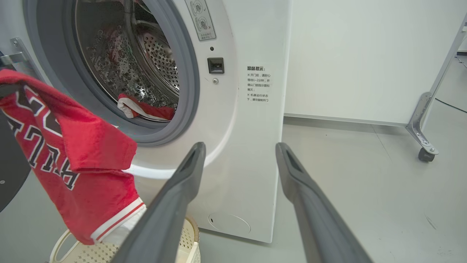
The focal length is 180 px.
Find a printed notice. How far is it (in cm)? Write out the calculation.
Location: (258, 72)
Edges: (258, 65), (259, 103)
Size in pixels = √((259 − 258)² + (103 − 65)²) = 38 px
Actual size ≈ 4.7 cm
Depth = focal length × actual size ÷ size in pixels = 180 × 4.7 ÷ 38 = 22.3 cm
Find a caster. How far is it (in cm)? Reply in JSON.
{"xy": [425, 156], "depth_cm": 68.0}
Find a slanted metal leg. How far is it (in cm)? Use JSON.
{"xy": [414, 127], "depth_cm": 76.8}
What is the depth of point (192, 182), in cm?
8.8
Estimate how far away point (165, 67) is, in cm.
68.0
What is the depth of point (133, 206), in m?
0.27
